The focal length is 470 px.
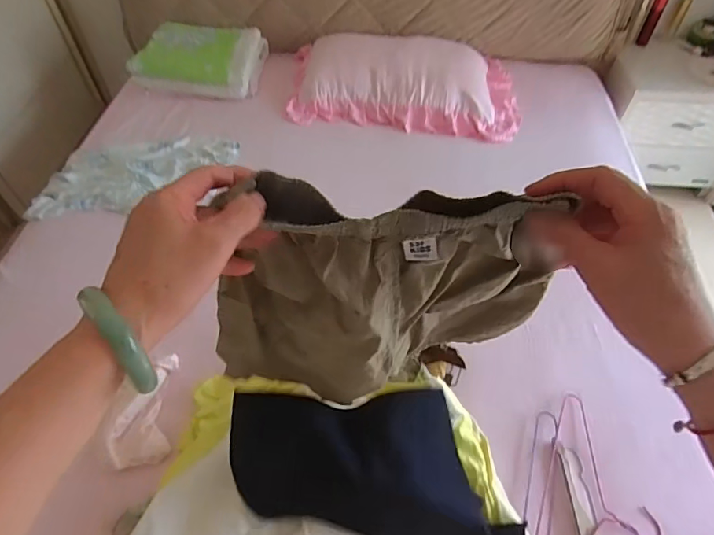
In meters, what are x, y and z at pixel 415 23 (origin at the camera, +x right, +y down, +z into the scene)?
(0.217, -0.900, 1.739)

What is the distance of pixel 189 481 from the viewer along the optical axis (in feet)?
2.721

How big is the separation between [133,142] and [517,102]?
4.251 feet

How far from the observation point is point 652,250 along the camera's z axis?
26.4 cm

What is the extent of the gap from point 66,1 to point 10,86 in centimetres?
44.9

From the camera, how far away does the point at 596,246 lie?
28.4 cm

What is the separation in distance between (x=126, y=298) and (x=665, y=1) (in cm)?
213.1

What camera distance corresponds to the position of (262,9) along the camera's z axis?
1.784m

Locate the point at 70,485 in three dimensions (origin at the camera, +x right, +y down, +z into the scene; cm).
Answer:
(-52.5, 40.0, 86.1)

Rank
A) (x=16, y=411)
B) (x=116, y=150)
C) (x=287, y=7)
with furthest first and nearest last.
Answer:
(x=287, y=7)
(x=116, y=150)
(x=16, y=411)

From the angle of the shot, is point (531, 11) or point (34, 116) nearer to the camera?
point (531, 11)

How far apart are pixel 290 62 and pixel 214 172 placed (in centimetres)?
166.9

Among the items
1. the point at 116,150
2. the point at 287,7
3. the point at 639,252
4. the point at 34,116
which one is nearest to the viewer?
the point at 639,252

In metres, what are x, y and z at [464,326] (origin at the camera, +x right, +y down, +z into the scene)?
(0.167, 0.091, 0.733)

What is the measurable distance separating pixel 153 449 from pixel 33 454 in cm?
77.2

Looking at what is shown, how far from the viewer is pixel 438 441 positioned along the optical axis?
810 millimetres

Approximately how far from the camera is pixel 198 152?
1460mm

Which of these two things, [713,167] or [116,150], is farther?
[713,167]

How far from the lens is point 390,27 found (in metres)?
1.755

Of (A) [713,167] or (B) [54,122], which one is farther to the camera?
(B) [54,122]

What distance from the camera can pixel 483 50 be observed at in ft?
5.750

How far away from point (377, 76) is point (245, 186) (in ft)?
4.576

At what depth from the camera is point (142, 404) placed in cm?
97.1
